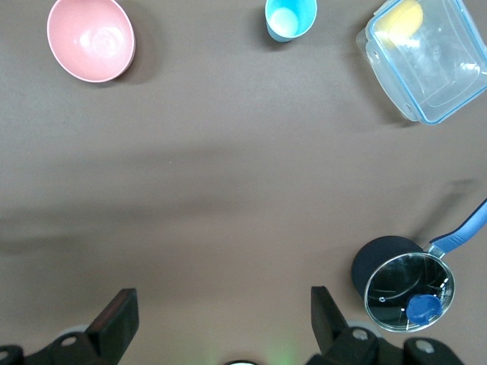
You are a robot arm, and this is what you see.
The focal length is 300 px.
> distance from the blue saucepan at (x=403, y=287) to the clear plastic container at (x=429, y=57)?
44.7 centimetres.
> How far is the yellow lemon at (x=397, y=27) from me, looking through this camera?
47.0 centimetres.
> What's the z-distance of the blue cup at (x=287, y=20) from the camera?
51.0 centimetres.
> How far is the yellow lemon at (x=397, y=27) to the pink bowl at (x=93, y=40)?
50.7 centimetres.
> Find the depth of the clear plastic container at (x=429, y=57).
49.1 centimetres.
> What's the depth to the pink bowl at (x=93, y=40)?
50.0 centimetres.
